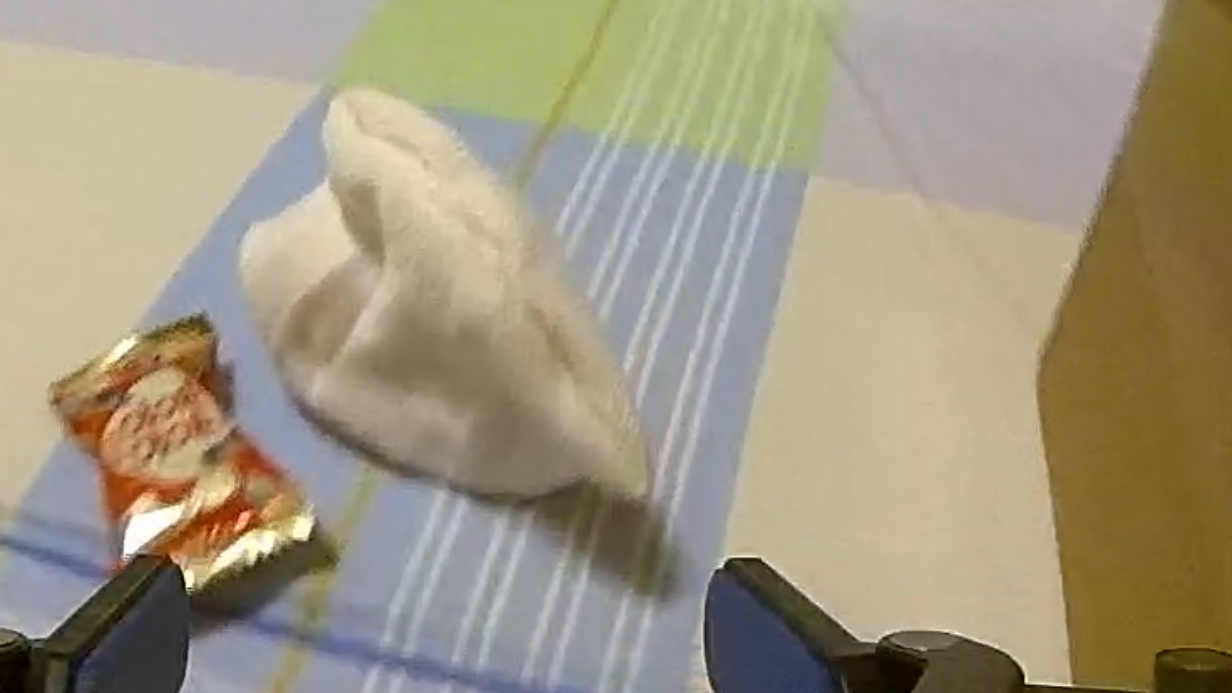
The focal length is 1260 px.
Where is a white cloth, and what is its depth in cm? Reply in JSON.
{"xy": [424, 320], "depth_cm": 23.2}
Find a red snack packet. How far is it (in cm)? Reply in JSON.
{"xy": [191, 494], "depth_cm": 24.1}
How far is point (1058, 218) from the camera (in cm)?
31.7
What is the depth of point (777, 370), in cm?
27.7
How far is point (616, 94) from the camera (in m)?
0.357
